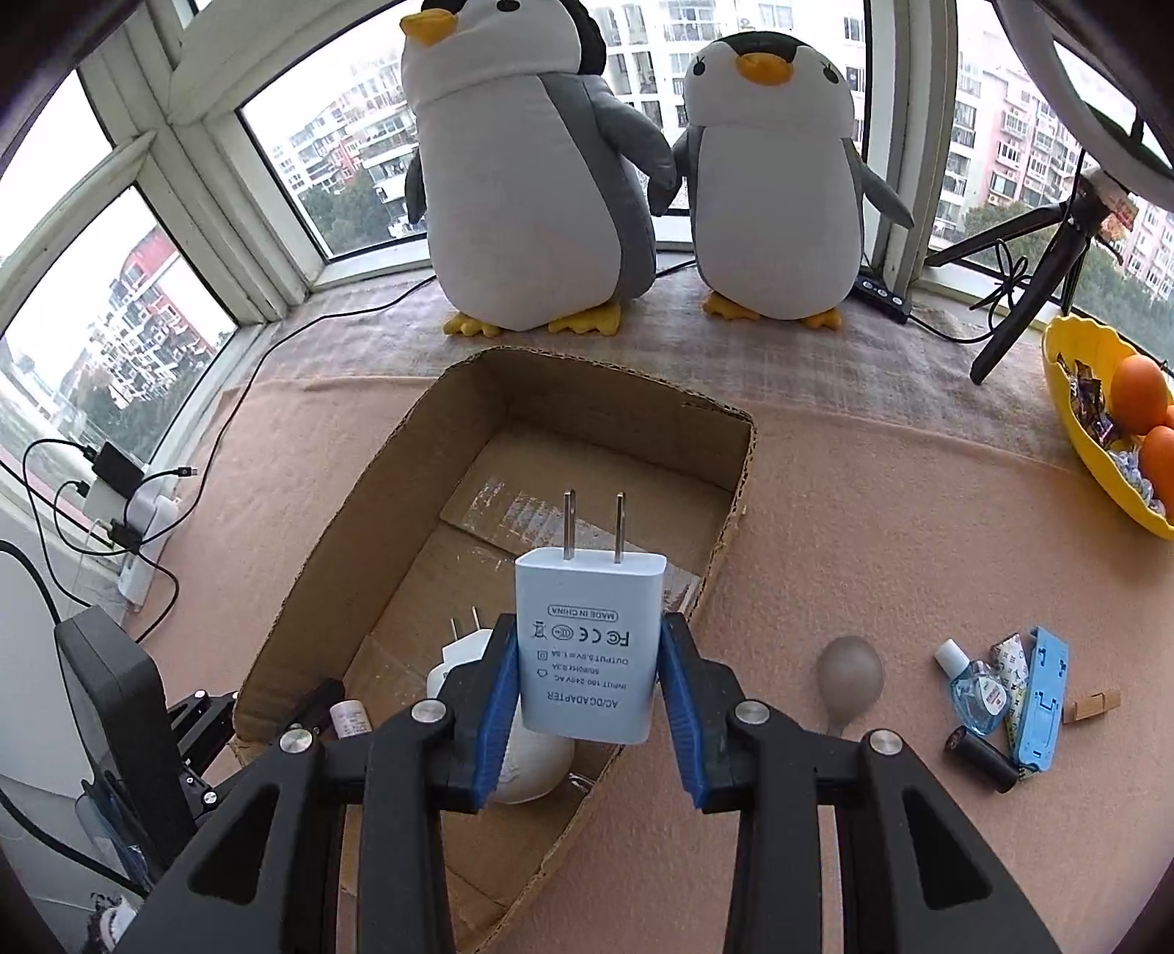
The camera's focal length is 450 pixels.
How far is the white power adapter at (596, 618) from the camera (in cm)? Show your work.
Actual size ≈ 3.4 cm
Edges: (517, 610), (661, 625)
Apparent size = √((661 − 517)² + (625 − 610)²) = 145 px
Distance from the camera = focal length × actual size / apparent size = 450 × 3.4 / 145 = 10.6 cm
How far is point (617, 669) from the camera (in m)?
0.101
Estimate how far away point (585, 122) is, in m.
0.206
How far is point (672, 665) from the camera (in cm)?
9.4
